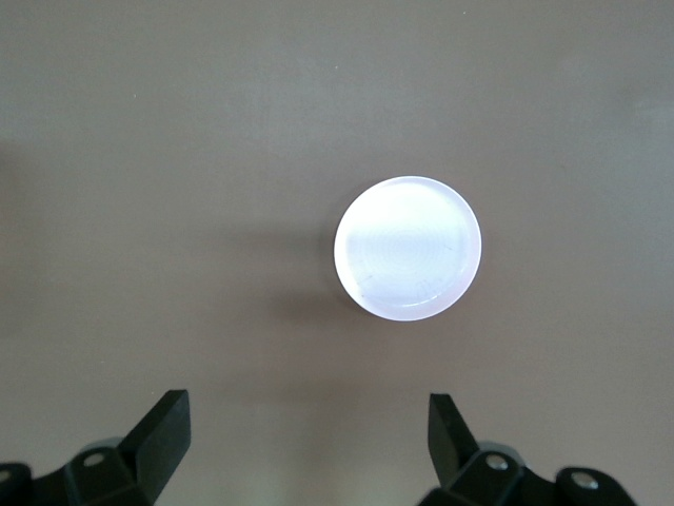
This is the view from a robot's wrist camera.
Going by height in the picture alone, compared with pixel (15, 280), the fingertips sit lower.
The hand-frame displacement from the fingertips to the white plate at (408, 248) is 10.1 cm right, 2.6 cm up and 36.1 cm forward.
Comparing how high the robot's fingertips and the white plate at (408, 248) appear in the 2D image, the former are lower.
